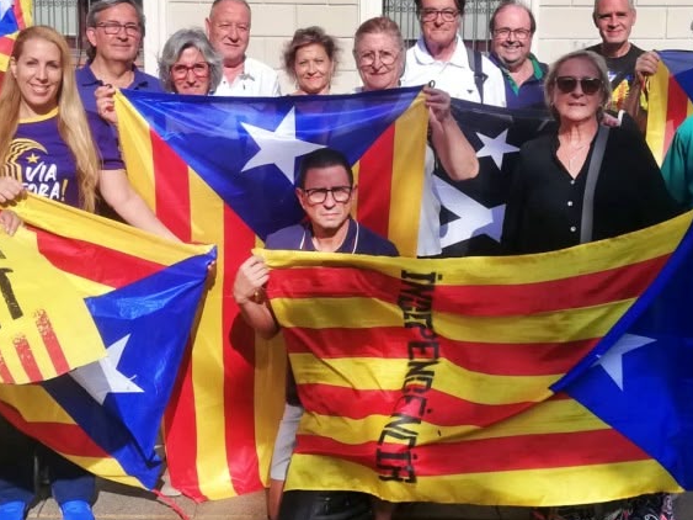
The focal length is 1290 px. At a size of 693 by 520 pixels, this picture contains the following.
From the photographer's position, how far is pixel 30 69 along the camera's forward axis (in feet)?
14.8

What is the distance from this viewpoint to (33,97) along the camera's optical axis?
4.53 metres

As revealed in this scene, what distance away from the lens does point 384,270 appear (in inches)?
165

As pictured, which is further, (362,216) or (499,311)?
(362,216)

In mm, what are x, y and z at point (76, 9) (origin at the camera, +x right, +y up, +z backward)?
(-3167, 2942, -15154)

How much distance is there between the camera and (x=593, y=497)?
4288 millimetres

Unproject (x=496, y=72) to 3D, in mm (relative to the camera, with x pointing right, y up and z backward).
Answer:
(684, 855, -5879)

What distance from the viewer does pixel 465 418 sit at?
4.20 metres

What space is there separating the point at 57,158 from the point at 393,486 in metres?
1.66

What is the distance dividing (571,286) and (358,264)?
0.71 meters

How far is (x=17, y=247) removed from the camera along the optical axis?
420cm

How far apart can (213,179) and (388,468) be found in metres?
1.49

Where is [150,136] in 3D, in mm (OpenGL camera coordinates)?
(-768, 485, -5054)

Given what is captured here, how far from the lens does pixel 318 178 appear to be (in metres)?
4.24

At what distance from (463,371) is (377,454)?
0.39 metres

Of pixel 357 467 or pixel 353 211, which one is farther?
pixel 353 211

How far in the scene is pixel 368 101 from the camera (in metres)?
5.15

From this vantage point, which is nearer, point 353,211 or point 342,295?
point 342,295

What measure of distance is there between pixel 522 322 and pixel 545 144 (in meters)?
0.69

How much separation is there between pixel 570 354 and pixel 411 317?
21.3 inches

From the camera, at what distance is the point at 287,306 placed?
4221 mm
